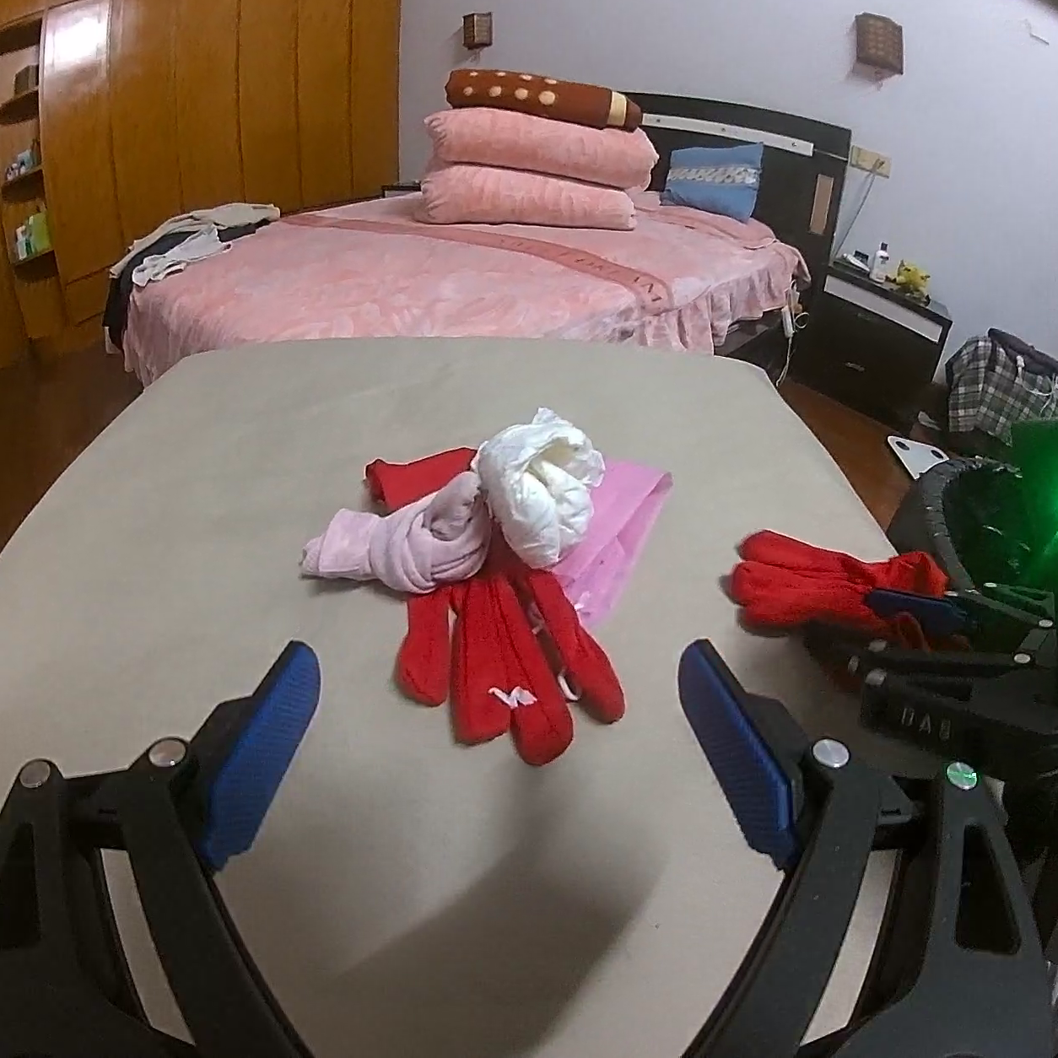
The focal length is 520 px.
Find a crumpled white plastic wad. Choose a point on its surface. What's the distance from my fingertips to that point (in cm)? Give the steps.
Where the fingertips would meet: at (499, 651), depth ≈ 13.1 cm
Crumpled white plastic wad: at (543, 485), depth ≈ 19.2 cm
Ahead = object depth − fingertip depth = 19.2 − 13.1 = 6.1 cm
Right of the fingertips ≈ 1.6 cm
Down from the fingertips ≈ -4.6 cm
Distance = √(ahead² + right² + down²) = √(6.1² + 1.6² + (-4.6)²) = 7.8 cm
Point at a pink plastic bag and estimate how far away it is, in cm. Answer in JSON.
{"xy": [623, 536], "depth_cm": 22.8}
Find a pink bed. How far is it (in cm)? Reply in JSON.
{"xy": [480, 274], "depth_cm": 82.3}
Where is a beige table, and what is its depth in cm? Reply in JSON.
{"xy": [143, 553], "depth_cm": 23.5}
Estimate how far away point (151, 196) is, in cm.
192.3
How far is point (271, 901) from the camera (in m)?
0.118
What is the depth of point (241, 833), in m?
0.066
